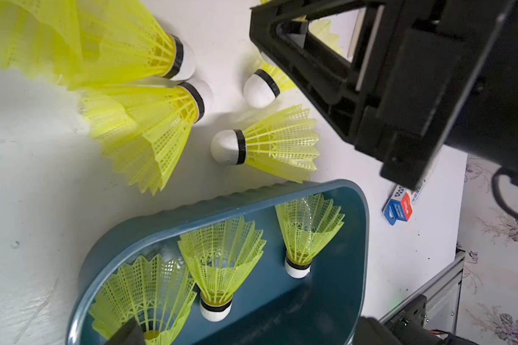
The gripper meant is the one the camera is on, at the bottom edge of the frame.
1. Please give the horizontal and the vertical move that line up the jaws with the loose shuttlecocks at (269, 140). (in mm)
right: 12 millimetres, up: 8 millimetres
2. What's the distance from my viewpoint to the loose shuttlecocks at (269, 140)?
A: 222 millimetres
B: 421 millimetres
A
